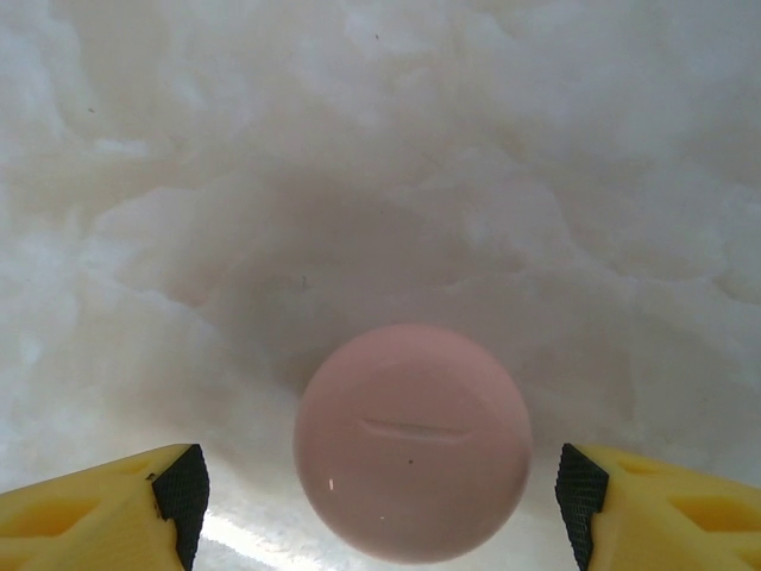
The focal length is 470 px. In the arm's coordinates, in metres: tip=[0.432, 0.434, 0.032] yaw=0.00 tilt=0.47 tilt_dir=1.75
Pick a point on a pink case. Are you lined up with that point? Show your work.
Pink case: at (413, 444)
Going straight down, the gripper lands at: (383, 467)
Gap right in the image ≈ 0.005 m
Gap up in the image ≈ 0.005 m
Image right, in the arm's axes = (cos(yaw), sin(yaw)) = (cos(0.00), sin(0.00)) = (1.000, 0.000)
Image up, in the arm's axes = (-sin(yaw), cos(yaw)) = (0.000, 1.000)
Move = gap right × image right + gap up × image up = 0.005 × (1.000, 0.000) + 0.005 × (0.000, 1.000) = (0.005, 0.005) m
Goal = tip + move = (0.432, 0.434) + (0.005, 0.005) = (0.437, 0.439) m
Length of the move = √(0.005² + 0.005²) = 0.007 m
Lined up (within 0.02 m)? 0.007 < 0.02, so yes
